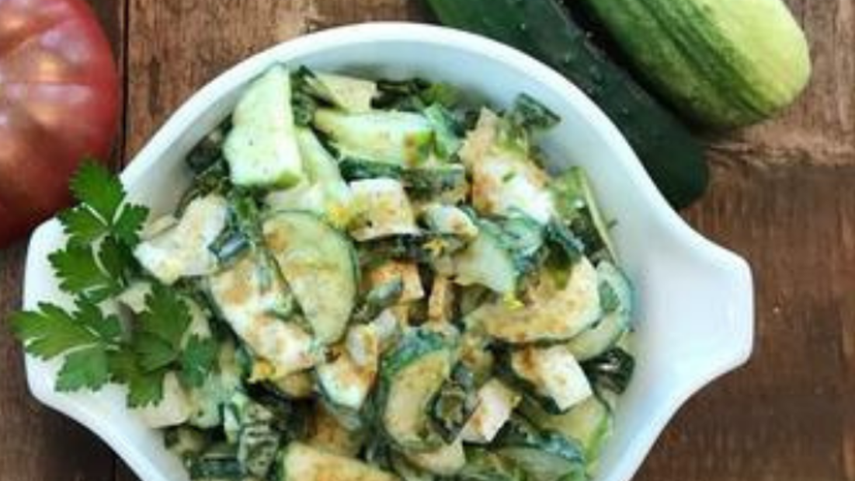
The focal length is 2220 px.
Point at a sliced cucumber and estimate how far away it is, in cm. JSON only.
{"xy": [315, 270], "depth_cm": 67.7}
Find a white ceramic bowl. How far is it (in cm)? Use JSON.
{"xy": [644, 242], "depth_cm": 72.8}
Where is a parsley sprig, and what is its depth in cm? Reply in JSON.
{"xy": [98, 283], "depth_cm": 70.0}
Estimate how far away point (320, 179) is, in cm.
69.5
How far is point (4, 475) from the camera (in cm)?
77.9
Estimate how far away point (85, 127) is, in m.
0.737
